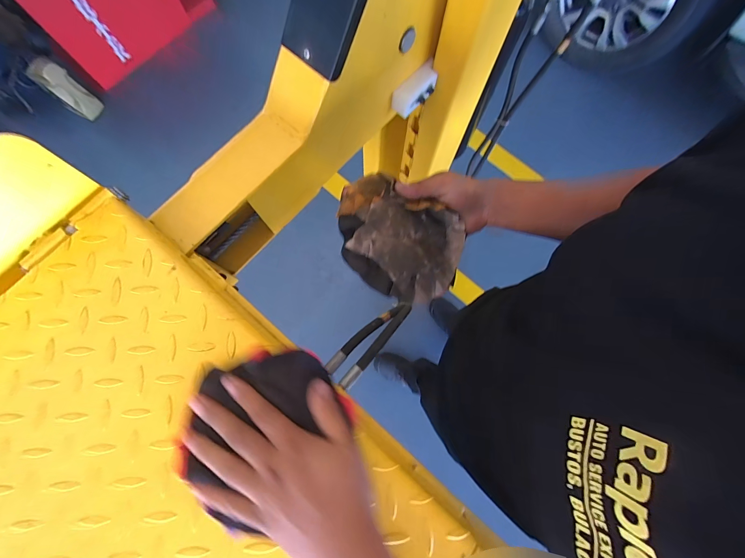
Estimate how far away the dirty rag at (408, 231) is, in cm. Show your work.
Edges: (338, 208), (455, 273)
True size ≈ 16.3 cm
Size in the image = √((455 - 338)² + (273 - 208)²) = 134 px
Focal length ≈ 320 px
Distance = focal length × true size / size in the image = 320 × 16.3 / 134 = 38.9 cm
